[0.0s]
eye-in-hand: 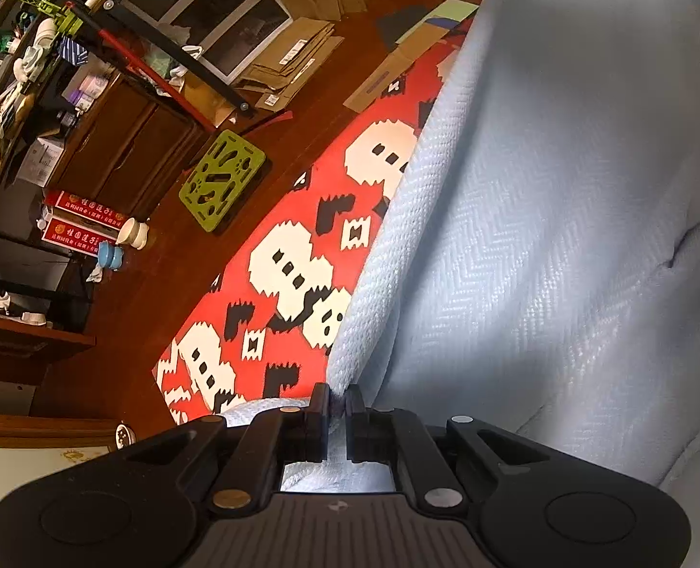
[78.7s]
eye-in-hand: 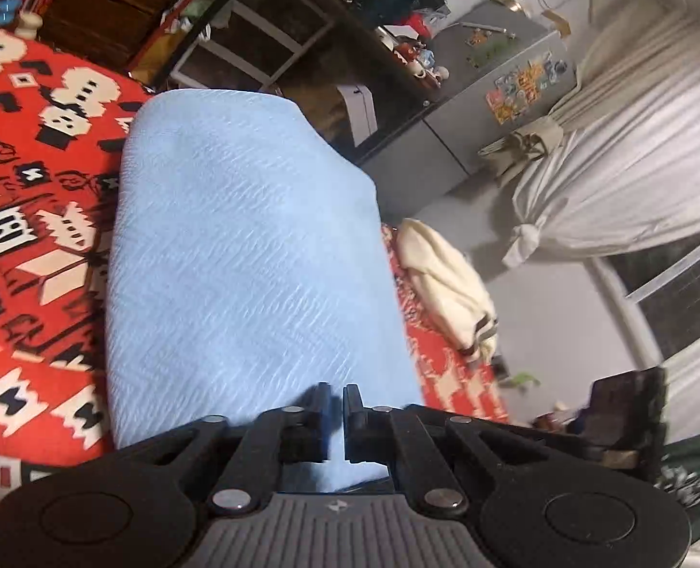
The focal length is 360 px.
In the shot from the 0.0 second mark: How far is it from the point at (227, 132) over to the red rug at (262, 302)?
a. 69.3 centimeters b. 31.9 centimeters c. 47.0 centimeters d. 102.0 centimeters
d
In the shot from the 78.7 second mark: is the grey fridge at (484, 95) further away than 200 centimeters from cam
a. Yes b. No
b
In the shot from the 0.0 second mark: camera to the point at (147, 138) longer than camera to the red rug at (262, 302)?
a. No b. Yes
b
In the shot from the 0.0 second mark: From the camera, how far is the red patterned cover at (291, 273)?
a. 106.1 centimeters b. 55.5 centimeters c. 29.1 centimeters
c
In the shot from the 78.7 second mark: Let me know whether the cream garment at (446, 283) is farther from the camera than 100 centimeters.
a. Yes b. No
b
